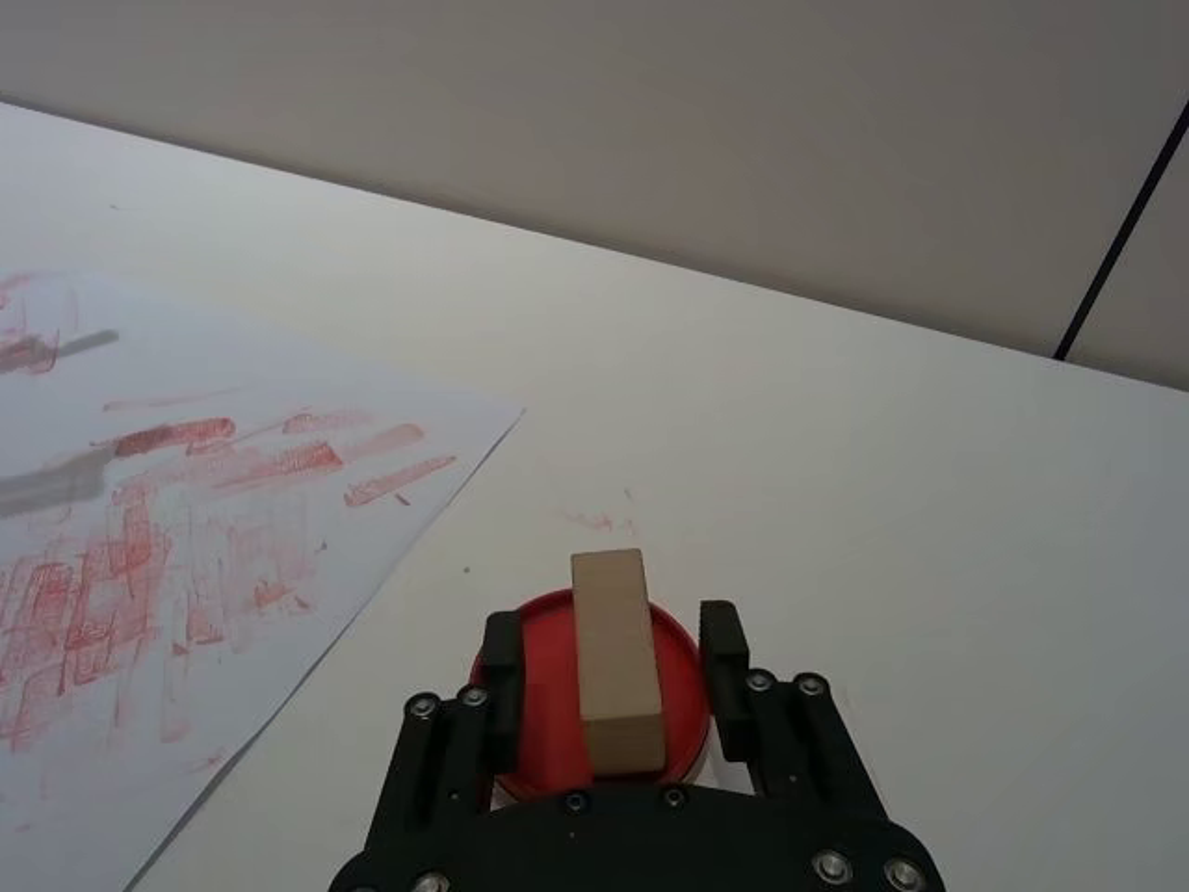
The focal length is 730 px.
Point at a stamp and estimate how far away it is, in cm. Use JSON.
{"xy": [615, 655], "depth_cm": 16.2}
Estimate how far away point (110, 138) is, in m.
0.50
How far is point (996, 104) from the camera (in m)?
0.28
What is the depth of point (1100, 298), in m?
0.31
